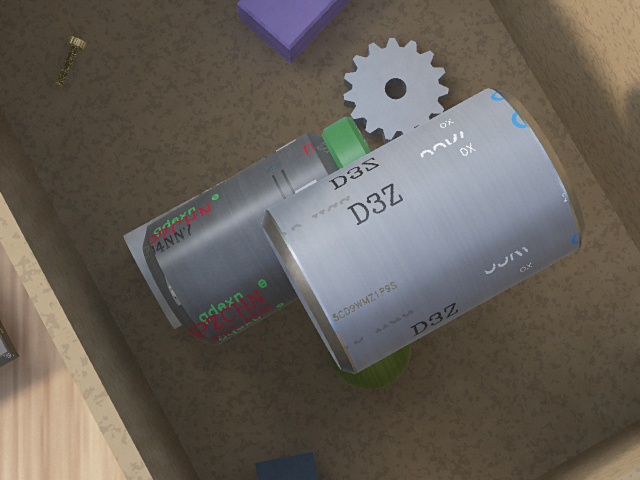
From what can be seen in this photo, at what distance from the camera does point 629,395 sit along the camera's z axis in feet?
2.394

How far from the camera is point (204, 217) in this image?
0.634 metres

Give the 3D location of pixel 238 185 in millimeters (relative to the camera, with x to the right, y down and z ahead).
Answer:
(-35, -23, 638)

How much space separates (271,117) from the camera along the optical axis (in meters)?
0.753

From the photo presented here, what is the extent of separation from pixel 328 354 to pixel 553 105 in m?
0.172

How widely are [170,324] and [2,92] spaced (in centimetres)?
14.7

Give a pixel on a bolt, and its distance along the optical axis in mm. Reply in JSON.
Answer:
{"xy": [70, 57], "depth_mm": 752}

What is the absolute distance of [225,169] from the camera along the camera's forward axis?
29.46 inches

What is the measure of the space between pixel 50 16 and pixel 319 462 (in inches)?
10.40

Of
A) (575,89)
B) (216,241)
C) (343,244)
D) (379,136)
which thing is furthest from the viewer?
(379,136)

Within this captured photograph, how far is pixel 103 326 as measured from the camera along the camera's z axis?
64.8cm

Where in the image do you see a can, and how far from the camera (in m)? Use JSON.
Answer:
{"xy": [426, 228], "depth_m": 0.557}

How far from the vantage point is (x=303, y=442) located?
0.726 meters

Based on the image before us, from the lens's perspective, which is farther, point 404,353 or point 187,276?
point 404,353

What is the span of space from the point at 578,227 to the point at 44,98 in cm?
30.8

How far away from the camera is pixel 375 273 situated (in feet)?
1.823

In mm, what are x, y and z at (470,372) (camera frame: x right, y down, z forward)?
(74, 65, 732)

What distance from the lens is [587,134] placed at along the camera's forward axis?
722 mm

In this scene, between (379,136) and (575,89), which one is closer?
(575,89)
